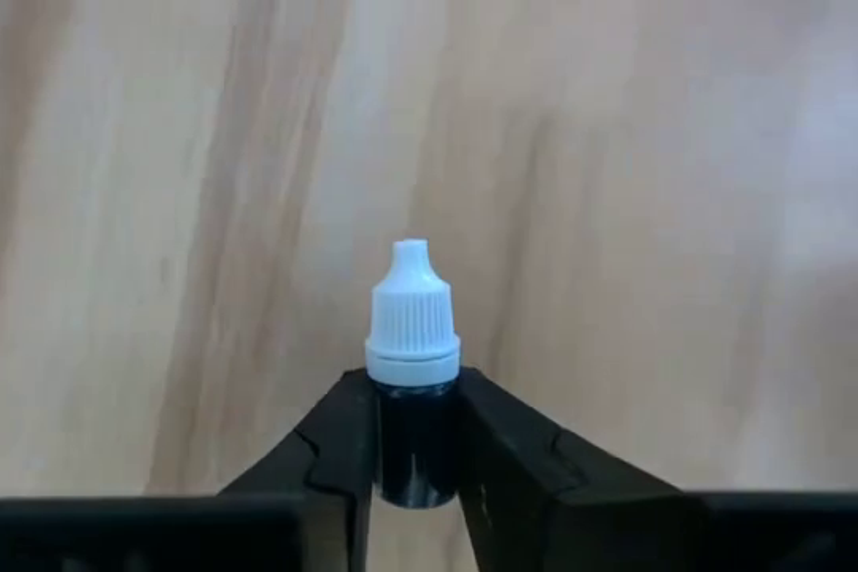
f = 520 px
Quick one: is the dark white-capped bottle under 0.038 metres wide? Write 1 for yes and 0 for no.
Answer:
1
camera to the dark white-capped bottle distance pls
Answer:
0.090 metres.
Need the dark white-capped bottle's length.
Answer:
0.048 metres.
